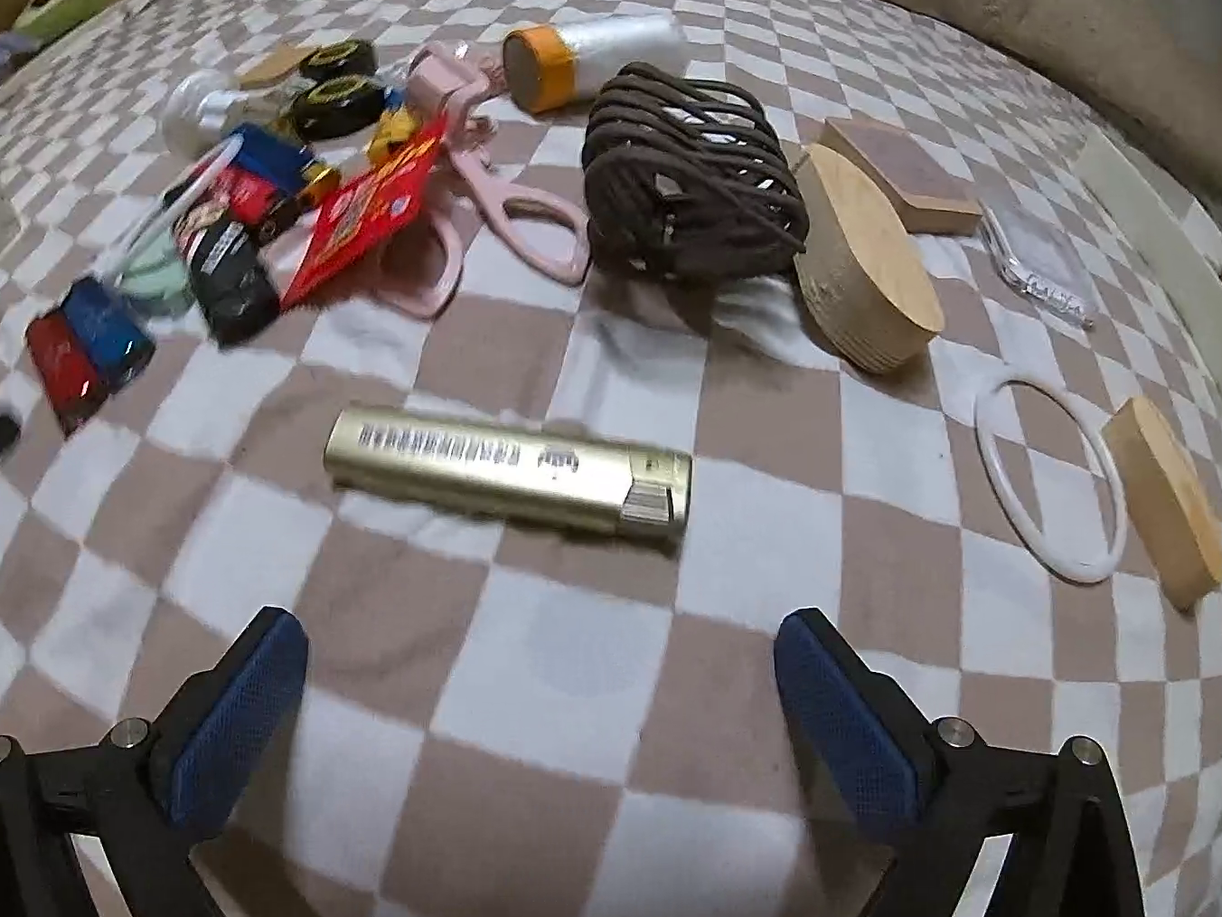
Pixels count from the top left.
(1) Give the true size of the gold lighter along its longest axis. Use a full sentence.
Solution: The longest measurement of the gold lighter is around 8.1cm.
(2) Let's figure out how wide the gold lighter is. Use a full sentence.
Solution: The breadth of the gold lighter is about 1.9cm.
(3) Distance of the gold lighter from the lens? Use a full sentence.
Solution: Relative to the camera, the gold lighter sits at a depth of 11.4cm.
